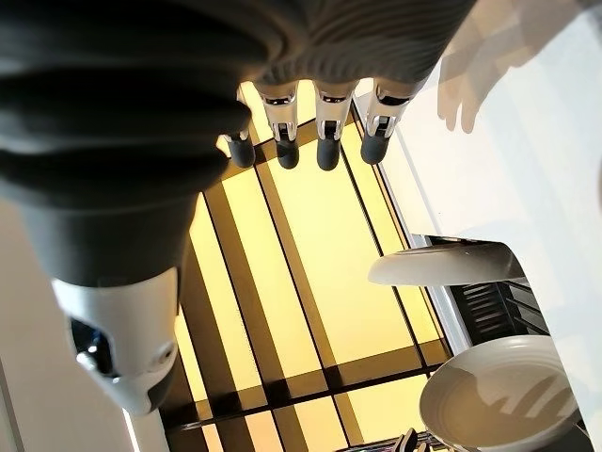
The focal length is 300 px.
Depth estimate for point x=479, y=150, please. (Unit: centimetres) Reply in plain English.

Point x=479, y=150 sits about 12.9 centimetres away.

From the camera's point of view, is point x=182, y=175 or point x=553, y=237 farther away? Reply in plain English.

Looks like point x=553, y=237.

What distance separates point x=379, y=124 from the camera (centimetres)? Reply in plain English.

Approximately 12.5 centimetres.

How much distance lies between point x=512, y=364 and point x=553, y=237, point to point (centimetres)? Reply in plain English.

They're about 35.4 centimetres apart.

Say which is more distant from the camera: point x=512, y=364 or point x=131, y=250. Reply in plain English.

Point x=512, y=364 lies farther out.

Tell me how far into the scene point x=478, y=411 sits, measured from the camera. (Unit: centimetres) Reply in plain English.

Its depth is about 33.4 centimetres.

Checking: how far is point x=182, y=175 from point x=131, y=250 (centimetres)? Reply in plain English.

Straight line: 1.7 centimetres.

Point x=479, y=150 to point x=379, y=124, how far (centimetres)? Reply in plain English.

About 4.5 centimetres.

